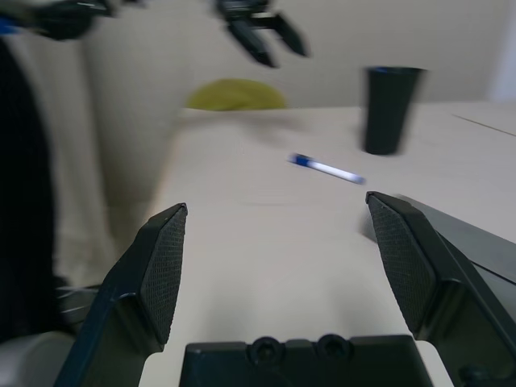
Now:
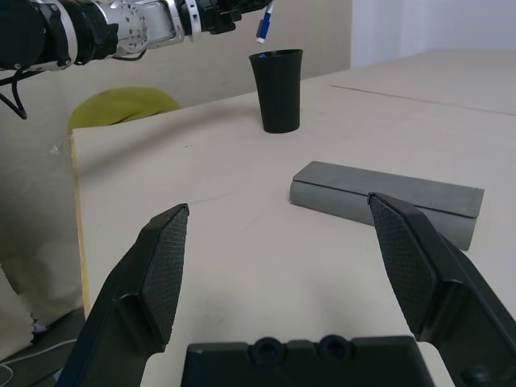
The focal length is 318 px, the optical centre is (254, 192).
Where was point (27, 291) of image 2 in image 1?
[118, 237]
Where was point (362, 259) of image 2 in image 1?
hidden
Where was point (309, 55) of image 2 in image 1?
[439, 78]
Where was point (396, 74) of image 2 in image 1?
out of view
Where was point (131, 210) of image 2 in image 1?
[203, 193]
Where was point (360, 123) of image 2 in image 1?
[474, 165]
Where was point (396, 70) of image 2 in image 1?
out of view
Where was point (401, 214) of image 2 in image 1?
on the gripper
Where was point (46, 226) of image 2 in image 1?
[146, 187]
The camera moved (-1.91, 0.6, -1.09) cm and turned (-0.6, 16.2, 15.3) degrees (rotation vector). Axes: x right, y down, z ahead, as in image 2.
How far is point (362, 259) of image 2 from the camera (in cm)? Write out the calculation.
Match in image 1: hidden, so can't triangulate
Depth ≈ 24.4 cm
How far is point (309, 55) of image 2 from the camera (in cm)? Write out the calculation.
Match in image 1: (439, 78)
Lens distortion: small
Corrected for the turn = (439, 78) rotated by (0.6, -16.2, -15.3) degrees = (303, 56)
Parallax in x = 303 - 309 = -6 px, too small to triangulate
Depth ≈ 113.4 cm
